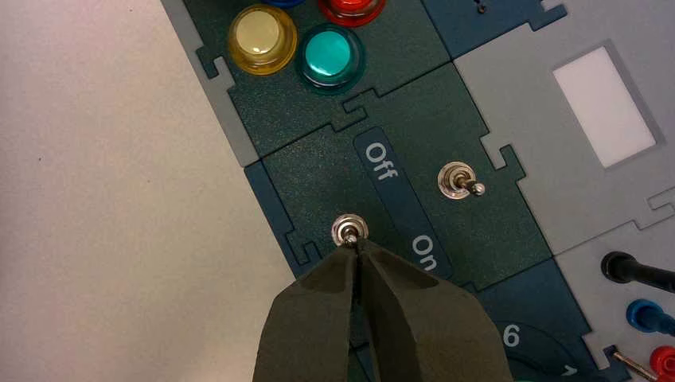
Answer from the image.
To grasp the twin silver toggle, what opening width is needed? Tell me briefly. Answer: Around 1.6 centimetres across.
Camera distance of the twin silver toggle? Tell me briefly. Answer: I'd say 14.8 centimetres.
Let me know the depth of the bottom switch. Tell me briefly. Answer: 15.7 centimetres.
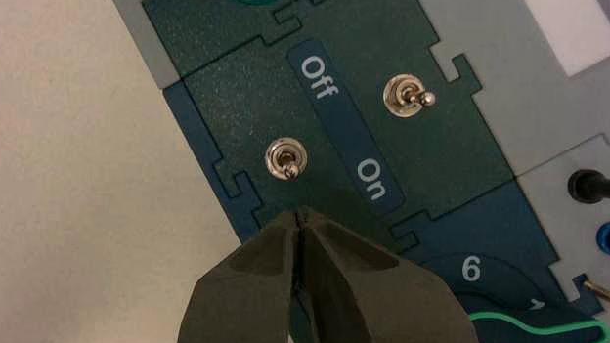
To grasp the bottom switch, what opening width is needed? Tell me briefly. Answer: Around 1.7 centimetres across.
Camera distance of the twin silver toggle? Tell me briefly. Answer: I'd say 16.3 centimetres.
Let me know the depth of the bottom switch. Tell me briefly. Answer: 16.7 centimetres.
